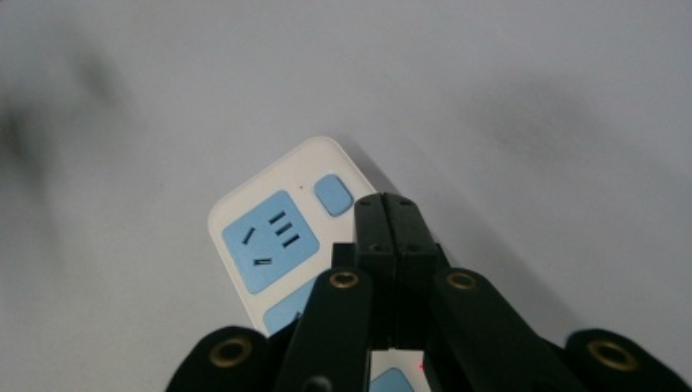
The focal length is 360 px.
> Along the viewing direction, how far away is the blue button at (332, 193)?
About 0.150 metres from the camera.
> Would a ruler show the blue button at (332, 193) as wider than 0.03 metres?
no
